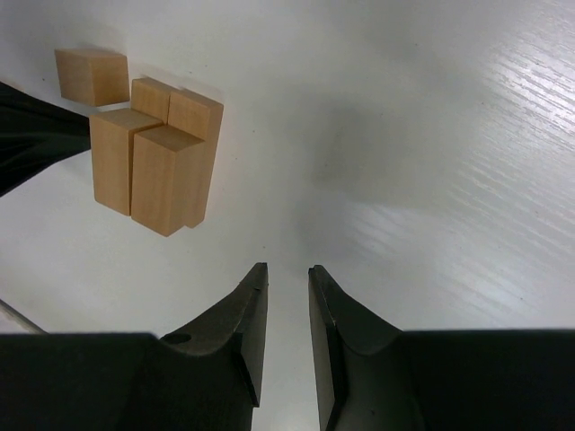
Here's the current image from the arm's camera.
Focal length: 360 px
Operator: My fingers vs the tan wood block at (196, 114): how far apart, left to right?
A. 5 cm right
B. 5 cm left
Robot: B. 5 cm left
